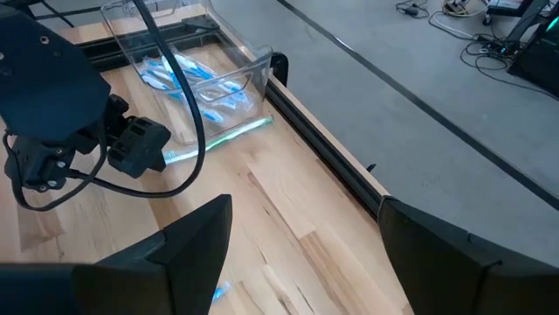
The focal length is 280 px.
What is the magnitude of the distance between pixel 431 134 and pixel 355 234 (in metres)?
1.552

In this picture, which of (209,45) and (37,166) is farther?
(209,45)

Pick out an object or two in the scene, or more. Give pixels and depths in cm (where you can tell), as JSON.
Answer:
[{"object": "clear tray", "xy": [253, 66]}, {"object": "green toothbrush", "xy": [218, 137], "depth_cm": 42.1}]

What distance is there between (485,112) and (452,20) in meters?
1.276

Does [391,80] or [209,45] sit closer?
[209,45]

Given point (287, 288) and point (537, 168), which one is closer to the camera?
point (287, 288)

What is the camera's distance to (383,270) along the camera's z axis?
0.316m

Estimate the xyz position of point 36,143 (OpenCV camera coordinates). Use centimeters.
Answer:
(-20.9, -1.2, 24.1)

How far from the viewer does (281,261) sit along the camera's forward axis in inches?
12.40

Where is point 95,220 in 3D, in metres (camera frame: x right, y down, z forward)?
(-0.216, 0.072, 0.330)

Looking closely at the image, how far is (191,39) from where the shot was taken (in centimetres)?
55.4

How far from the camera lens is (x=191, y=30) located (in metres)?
0.571

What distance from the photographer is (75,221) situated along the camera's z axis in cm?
32.6

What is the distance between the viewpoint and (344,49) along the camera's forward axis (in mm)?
2191

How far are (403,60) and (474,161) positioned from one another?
0.974 meters

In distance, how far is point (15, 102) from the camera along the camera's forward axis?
0.563 ft

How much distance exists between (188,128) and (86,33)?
0.357 metres

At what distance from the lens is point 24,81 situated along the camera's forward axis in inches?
6.80
